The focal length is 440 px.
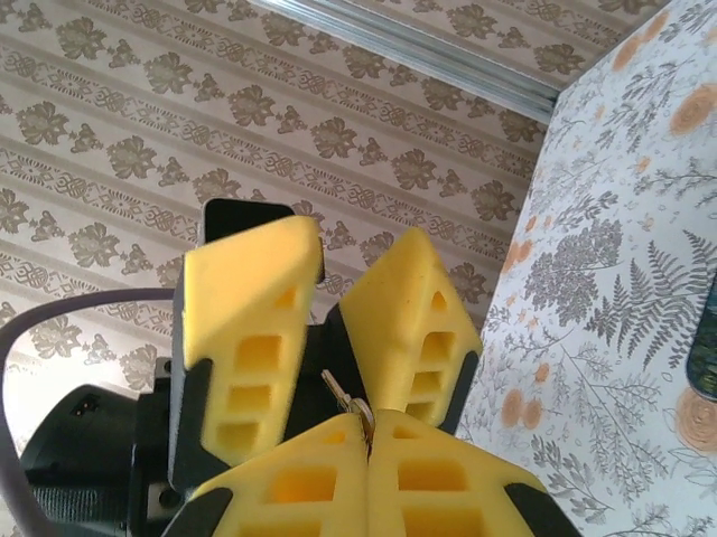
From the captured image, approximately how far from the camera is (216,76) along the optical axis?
674 mm

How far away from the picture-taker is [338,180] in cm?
68.2

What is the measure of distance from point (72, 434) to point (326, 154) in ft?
1.835

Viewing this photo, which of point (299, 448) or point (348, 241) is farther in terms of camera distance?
point (348, 241)

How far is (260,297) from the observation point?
0.300 ft

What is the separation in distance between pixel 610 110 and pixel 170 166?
23.23 inches

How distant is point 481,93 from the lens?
0.705 meters

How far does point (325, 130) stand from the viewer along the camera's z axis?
685mm

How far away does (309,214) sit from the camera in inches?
26.56

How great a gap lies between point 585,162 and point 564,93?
0.624ft

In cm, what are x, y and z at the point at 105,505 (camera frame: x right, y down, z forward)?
(-10.7, 9.9, 18.1)

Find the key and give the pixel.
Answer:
(342, 394)

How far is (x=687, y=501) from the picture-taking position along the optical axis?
23.3cm

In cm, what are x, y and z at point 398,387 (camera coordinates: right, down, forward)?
(1.0, 3.3, 12.3)

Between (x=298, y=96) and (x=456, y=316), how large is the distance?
0.645 meters

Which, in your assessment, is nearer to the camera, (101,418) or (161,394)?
(161,394)

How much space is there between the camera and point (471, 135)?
27.77 inches

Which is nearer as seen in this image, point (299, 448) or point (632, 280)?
point (299, 448)
